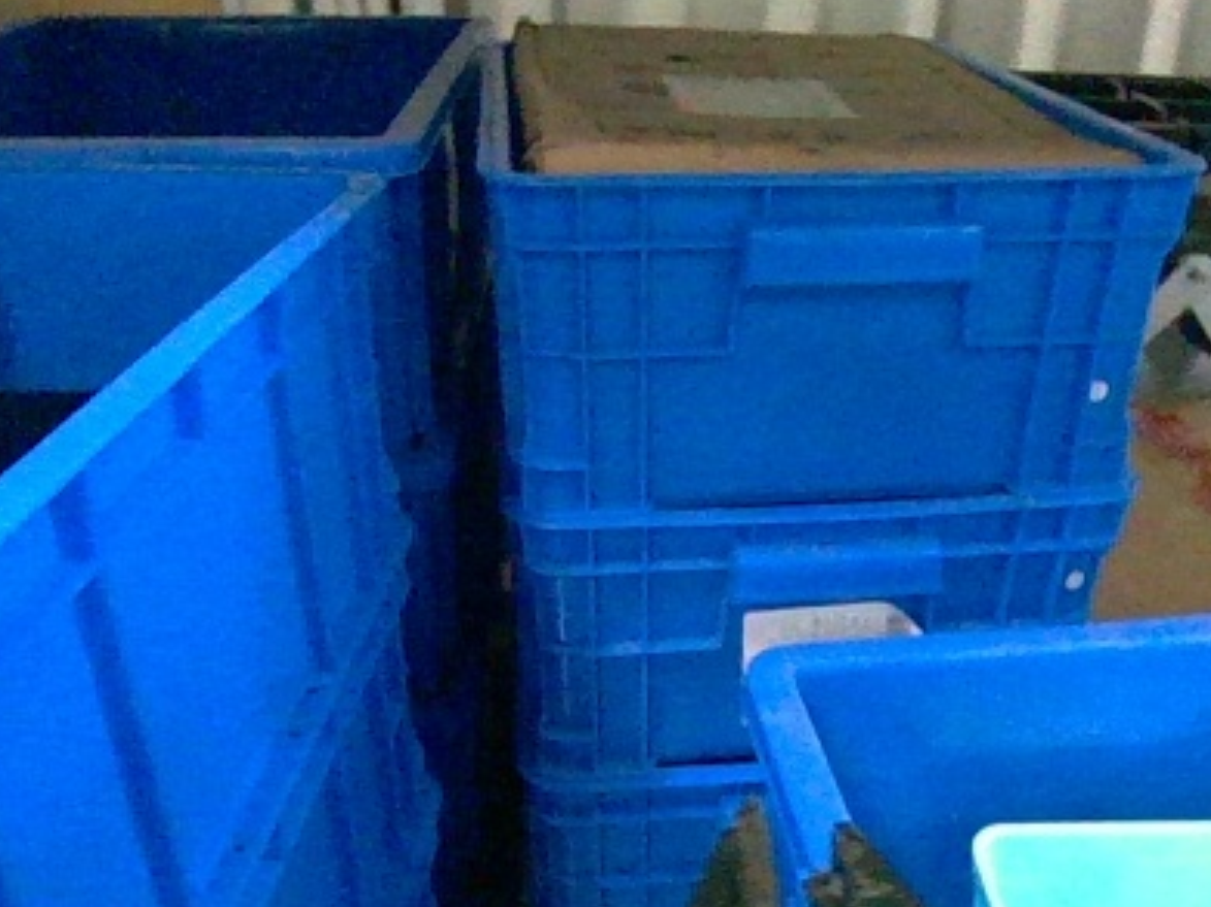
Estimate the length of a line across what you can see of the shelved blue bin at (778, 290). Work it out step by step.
Real span ~ 30.1 cm
Edge pixels: (500, 285), (1150, 298)
Span in pixels = sqrt((1150 - 500)**2 + (298 - 285)**2) = 650 px
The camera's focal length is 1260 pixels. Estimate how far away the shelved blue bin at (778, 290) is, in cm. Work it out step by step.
Depth = focal length * real span / span in pixels = 1260 * 30.1 / 650 = 58.3 cm
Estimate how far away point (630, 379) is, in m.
0.568
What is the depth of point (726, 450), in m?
0.591
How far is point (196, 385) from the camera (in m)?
0.335
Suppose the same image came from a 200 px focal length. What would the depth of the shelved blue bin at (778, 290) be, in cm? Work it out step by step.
Depth = focal length * real span / span in pixels = 200 * 30.1 / 650 = 9.3 cm
